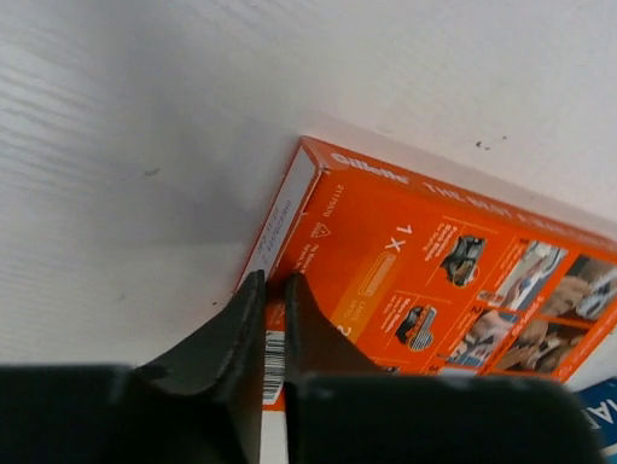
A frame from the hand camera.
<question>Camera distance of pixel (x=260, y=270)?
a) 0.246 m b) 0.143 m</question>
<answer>b) 0.143 m</answer>
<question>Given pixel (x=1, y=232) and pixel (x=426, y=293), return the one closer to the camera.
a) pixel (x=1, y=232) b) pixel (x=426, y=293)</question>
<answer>a) pixel (x=1, y=232)</answer>
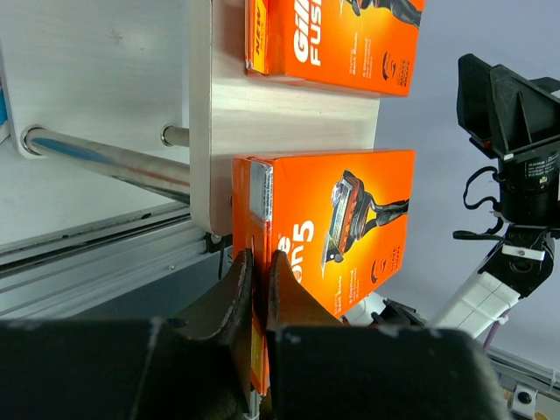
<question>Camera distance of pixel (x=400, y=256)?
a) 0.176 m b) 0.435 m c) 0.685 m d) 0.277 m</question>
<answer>d) 0.277 m</answer>
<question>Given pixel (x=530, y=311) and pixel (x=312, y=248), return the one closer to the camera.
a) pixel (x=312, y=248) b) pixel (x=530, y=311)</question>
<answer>a) pixel (x=312, y=248)</answer>
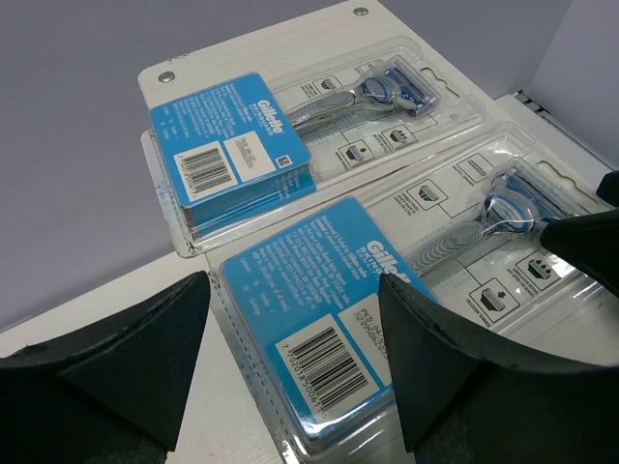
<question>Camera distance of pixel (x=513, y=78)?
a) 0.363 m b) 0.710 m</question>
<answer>b) 0.710 m</answer>
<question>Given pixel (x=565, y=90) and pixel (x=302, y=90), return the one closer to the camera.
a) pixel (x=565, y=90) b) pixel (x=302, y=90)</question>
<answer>b) pixel (x=302, y=90)</answer>
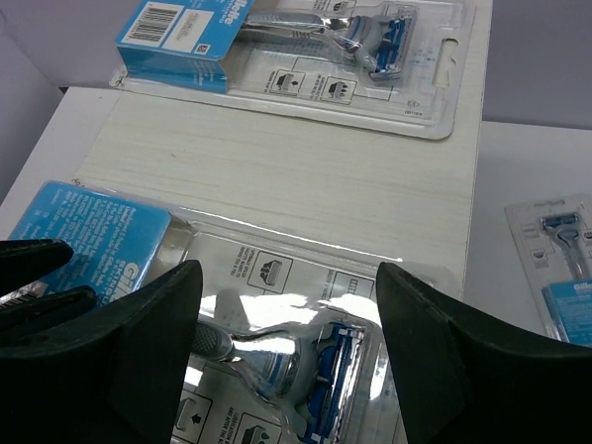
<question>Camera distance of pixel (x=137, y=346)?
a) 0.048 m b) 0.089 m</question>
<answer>b) 0.089 m</answer>
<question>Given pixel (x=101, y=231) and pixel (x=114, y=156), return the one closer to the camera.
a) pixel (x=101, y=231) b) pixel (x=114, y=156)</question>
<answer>a) pixel (x=101, y=231)</answer>
